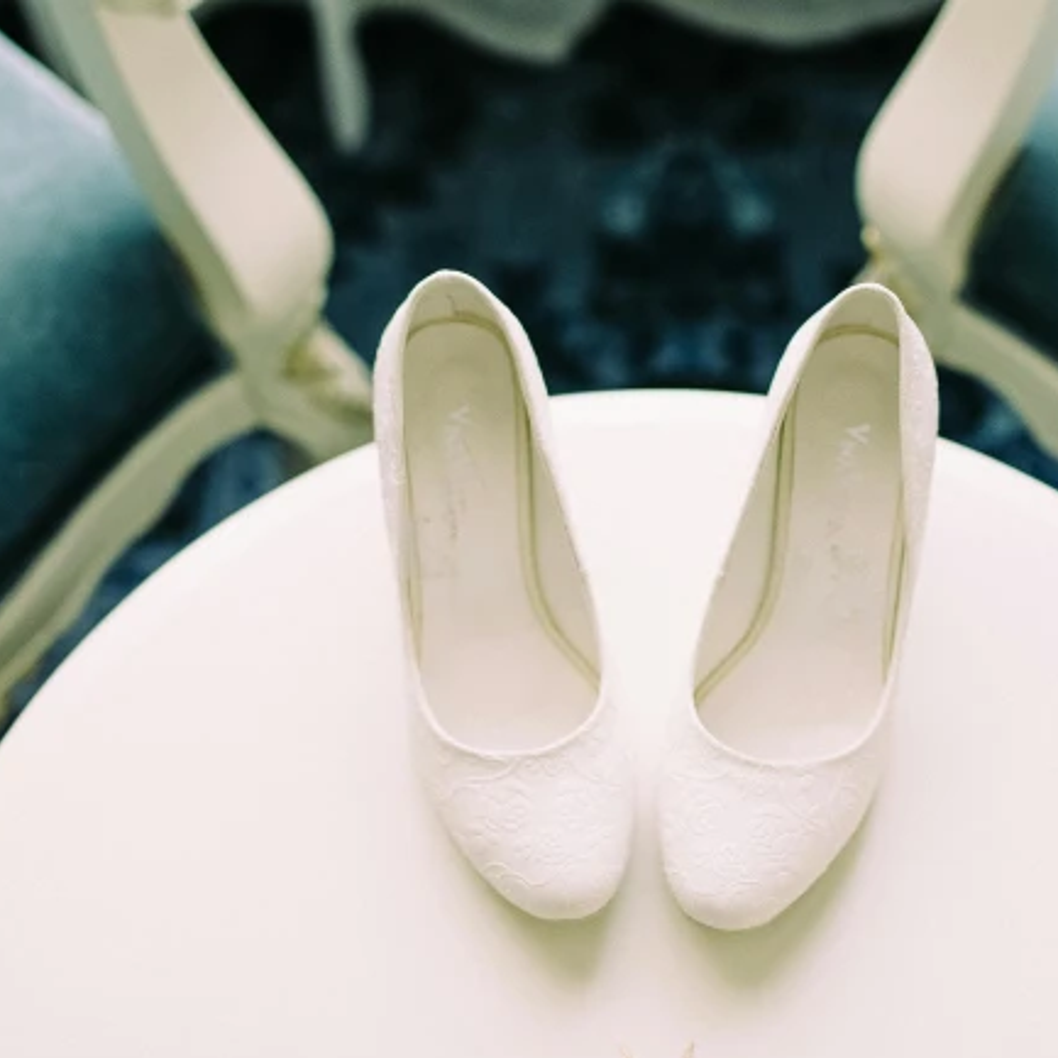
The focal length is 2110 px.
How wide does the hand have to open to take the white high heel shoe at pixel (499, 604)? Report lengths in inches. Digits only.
2.6
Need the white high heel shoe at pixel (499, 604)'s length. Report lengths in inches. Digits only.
9.1
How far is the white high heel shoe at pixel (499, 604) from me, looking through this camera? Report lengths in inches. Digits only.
30.0
